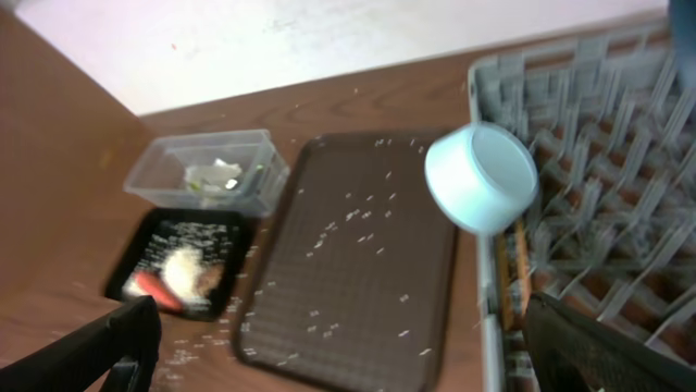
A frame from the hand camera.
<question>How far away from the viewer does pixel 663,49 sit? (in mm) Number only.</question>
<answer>419</answer>
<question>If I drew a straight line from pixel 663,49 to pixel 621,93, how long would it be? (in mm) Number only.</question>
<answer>60</answer>
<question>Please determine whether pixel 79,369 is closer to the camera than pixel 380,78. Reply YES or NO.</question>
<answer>YES</answer>
